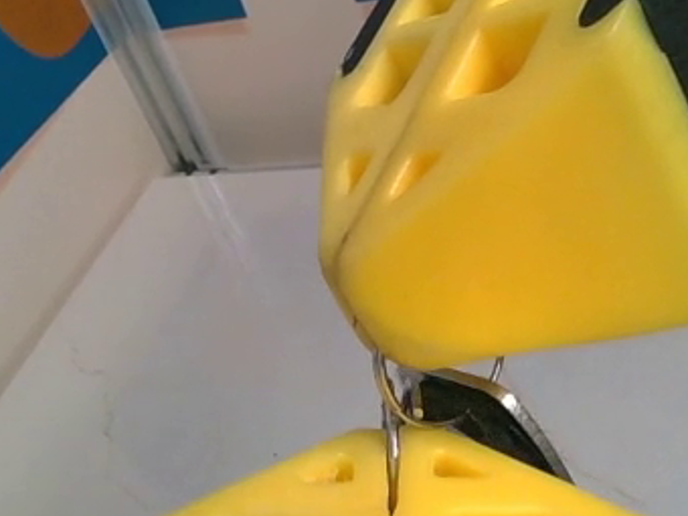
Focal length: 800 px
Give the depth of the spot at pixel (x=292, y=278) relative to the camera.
approximately 647 mm

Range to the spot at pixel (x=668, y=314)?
approximately 79 mm

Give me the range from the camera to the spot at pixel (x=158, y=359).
approximately 622 mm

